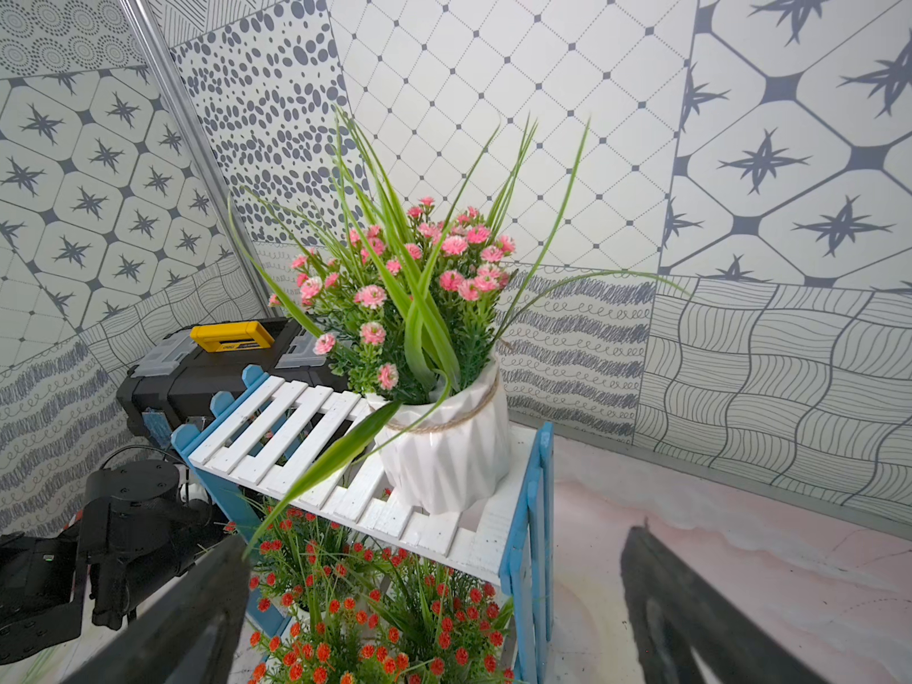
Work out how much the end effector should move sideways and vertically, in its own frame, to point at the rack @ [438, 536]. Right by 0.004 m / down by 0.115 m
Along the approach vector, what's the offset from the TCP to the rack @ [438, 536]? 0.093 m
